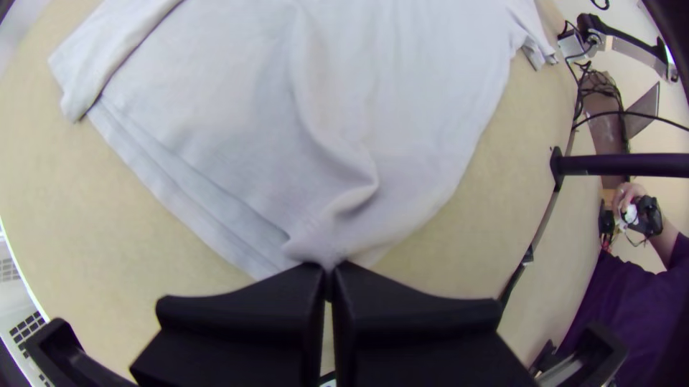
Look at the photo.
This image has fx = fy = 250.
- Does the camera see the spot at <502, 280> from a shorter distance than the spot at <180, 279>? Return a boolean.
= false
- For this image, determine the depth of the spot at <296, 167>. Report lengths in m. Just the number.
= 0.167
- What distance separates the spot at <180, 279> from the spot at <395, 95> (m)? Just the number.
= 0.218
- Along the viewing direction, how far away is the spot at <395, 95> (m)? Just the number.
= 0.181
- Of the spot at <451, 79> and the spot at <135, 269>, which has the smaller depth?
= spot at <135, 269>
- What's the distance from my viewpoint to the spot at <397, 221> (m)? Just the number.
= 0.175
